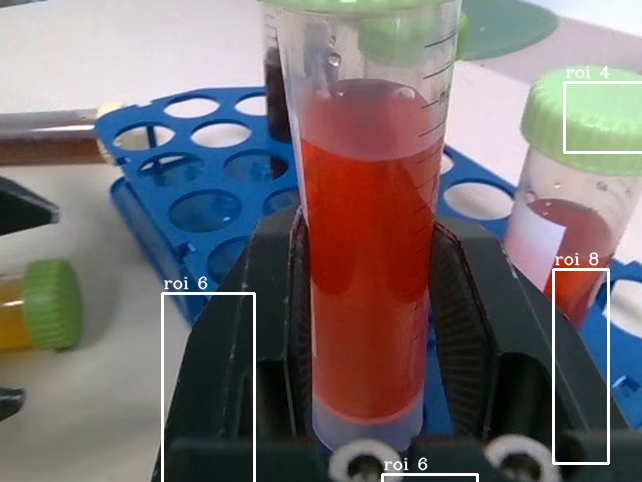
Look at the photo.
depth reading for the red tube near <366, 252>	9 cm
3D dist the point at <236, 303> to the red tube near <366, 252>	3 cm
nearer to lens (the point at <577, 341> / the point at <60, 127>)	the point at <577, 341>
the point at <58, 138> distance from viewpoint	30 cm
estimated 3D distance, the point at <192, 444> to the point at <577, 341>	5 cm
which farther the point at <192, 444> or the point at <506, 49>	the point at <506, 49>
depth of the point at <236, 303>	7 cm
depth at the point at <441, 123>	9 cm
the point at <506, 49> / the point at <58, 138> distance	37 cm
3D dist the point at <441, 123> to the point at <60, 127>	27 cm
